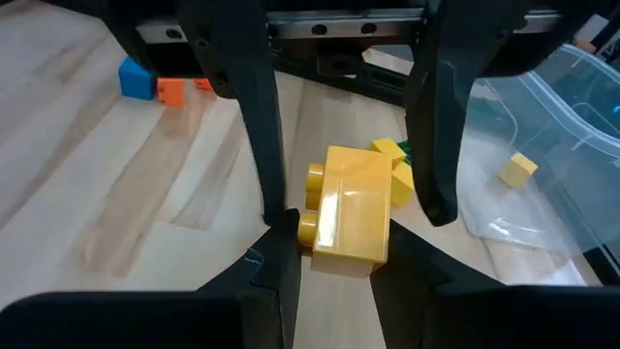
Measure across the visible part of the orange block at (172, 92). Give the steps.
Physical size ≈ 2.7 cm
Endpoints: (158, 92), (184, 92)
Apparent size = 184 - 158 = 26 px
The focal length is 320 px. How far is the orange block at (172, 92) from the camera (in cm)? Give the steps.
Distance from the camera = focal length · physical size / apparent size = 320 · 2.7 / 26 = 33.2 cm
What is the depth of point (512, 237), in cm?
34.4
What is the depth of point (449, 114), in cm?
9.9
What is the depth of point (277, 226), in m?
0.09
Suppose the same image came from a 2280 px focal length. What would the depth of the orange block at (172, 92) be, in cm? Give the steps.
Distance from the camera = focal length · physical size / apparent size = 2280 · 2.7 / 26 = 236.8 cm
